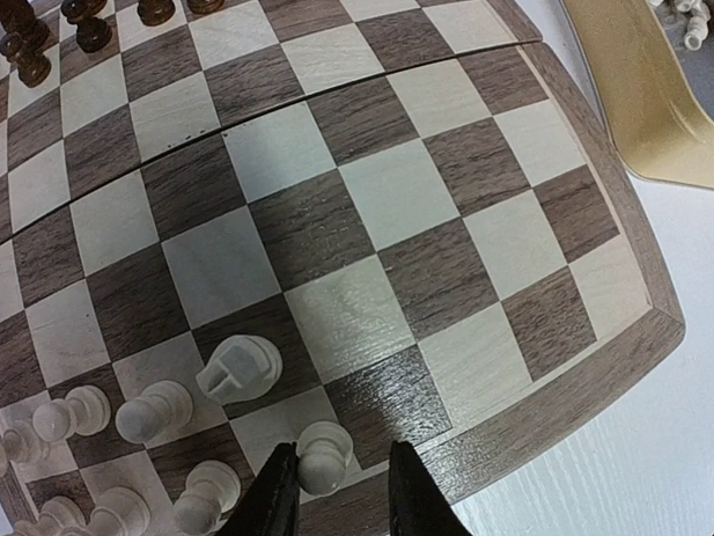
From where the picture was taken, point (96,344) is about 10.7 cm away.
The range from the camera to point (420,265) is 12.0 cm.
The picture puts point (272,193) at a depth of 12.0 cm.
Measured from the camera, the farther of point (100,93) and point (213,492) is point (100,93).
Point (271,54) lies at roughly 12.8 cm from the camera.
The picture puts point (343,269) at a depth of 11.8 cm.
